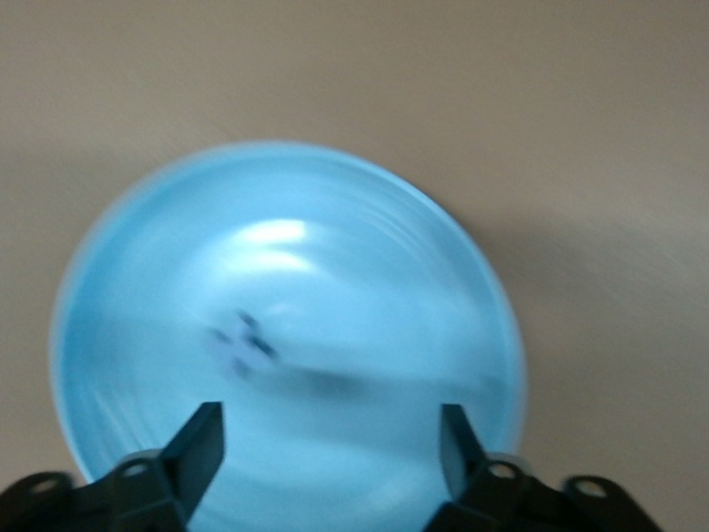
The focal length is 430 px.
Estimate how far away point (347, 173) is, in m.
0.17
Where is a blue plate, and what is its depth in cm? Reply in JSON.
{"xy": [281, 282], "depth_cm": 19.3}
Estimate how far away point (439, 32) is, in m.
0.18
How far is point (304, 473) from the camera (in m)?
0.20
